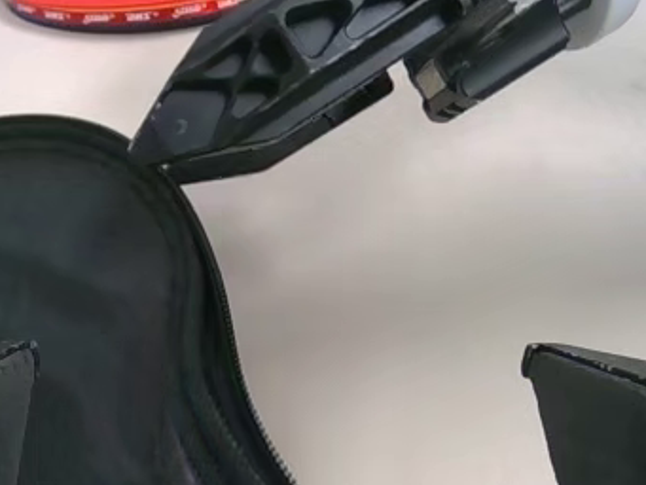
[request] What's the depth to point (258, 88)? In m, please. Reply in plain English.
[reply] Looking through the camera, point (258, 88) is about 0.16 m away.
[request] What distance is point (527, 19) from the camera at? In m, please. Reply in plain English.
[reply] The z-distance from the camera to point (527, 19) is 0.16 m.
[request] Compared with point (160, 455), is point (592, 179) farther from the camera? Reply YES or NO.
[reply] YES
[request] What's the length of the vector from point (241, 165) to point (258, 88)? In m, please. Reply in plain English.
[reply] The Euclidean distance from point (241, 165) to point (258, 88) measures 0.02 m.
